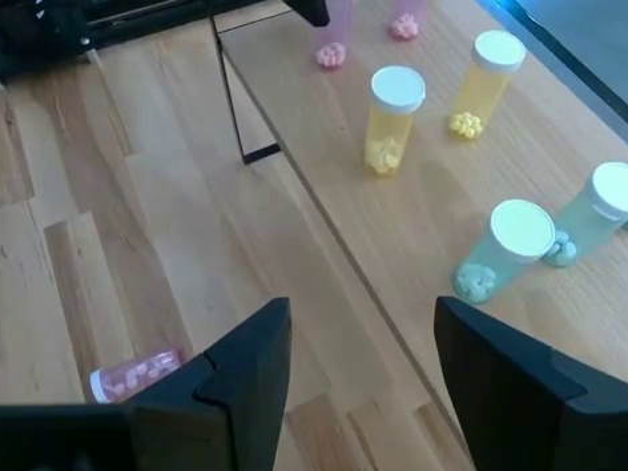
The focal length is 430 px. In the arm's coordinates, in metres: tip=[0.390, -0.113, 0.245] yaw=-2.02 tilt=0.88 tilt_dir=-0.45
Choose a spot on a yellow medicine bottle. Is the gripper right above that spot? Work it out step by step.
Yellow medicine bottle: at (398, 88)
Going straight down, the gripper lands at: (340, 430)
Gap right in the picture ≈ 0.022 m
Gap up in the picture ≈ 0.128 m
Picture right, in the arm's axes = (cos(yaw), sin(yaw)) = (cos(-2.02), sin(-2.02)) = (-0.434, -0.901)
Picture up, in the arm's axes = (-sin(yaw), cos(yaw)) = (0.901, -0.434)
Move = gap right × picture right + gap up × picture up = 0.022 × (-0.434, -0.901) + 0.128 × (0.901, -0.434) = (0.106, -0.075) m
New position = tip + move = (0.390, -0.113) + (0.106, -0.075) = (0.496, -0.188) m
Length of the move = √(0.106² + (-0.075)²) = 0.130 m
Lined up (within 0.02 m)? 0.130 ≥ 0.02, so no
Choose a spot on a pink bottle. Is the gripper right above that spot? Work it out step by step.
Pink bottle: at (330, 44)
Going straight down, the gripper lands at: (340, 430)
Gap right in the picture ≈ -0.009 m
Gap up in the picture ≈ 0.235 m
Picture right, in the arm's axes = (cos(yaw), sin(yaw)) = (cos(-2.02), sin(-2.02)) = (-0.434, -0.901)
Picture up, in the arm's axes = (-sin(yaw), cos(yaw)) = (0.901, -0.434)
Move = gap right × picture right + gap up × picture up = -0.009 × (-0.434, -0.901) + 0.235 × (0.901, -0.434) = (0.216, -0.094) m
New position = tip + move = (0.390, -0.113) + (0.216, -0.094) = (0.606, -0.207) m
Length of the move = √(0.216² + (-0.094)²) = 0.236 m
Lined up (within 0.02 m)? 0.236 ≥ 0.02, so no
